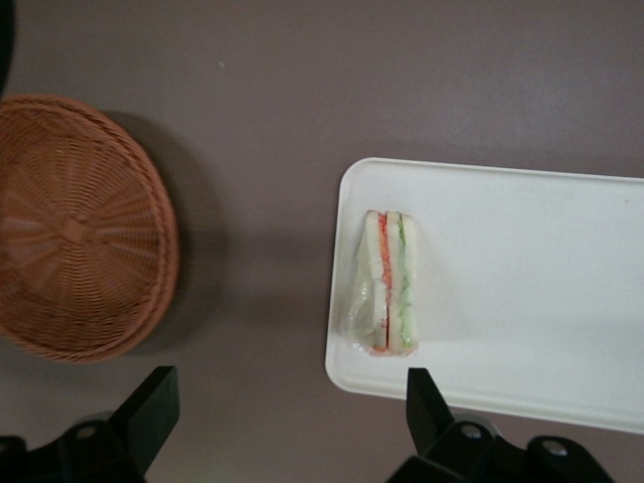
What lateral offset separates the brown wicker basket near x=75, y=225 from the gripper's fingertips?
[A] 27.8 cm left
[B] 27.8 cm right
[A] 27.8 cm left
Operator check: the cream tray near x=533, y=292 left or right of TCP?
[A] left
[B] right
[B] right
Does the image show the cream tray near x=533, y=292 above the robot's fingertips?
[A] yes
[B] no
[A] yes
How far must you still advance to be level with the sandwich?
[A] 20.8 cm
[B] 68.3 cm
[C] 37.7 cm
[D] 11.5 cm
[A] 20.8 cm
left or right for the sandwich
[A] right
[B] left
[A] right
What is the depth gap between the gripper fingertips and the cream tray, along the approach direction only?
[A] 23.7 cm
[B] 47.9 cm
[A] 23.7 cm
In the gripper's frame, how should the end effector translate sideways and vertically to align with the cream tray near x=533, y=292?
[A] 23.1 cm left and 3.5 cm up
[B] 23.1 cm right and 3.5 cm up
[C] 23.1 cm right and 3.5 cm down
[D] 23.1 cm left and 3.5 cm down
[C] 23.1 cm right and 3.5 cm down
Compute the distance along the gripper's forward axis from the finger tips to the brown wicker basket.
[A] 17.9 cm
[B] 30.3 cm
[B] 30.3 cm
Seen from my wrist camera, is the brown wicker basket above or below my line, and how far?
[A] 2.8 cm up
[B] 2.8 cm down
[A] 2.8 cm up
